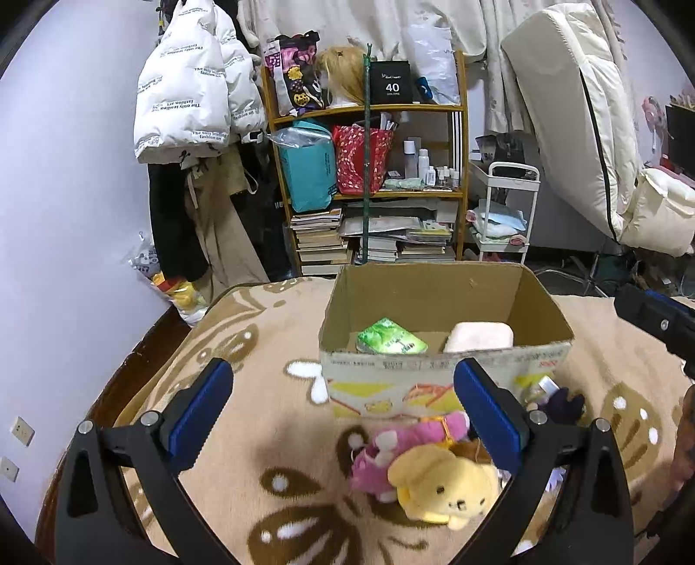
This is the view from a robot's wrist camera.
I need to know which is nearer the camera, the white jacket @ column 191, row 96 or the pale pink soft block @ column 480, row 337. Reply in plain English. Measured from the camera, the closer of the white jacket @ column 191, row 96 and the pale pink soft block @ column 480, row 337 is the pale pink soft block.
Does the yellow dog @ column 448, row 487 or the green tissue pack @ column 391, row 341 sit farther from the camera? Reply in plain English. Of the two, the yellow dog @ column 448, row 487 and the green tissue pack @ column 391, row 341, the farther is the green tissue pack.
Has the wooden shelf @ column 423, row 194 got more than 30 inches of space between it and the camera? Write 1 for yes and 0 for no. 1
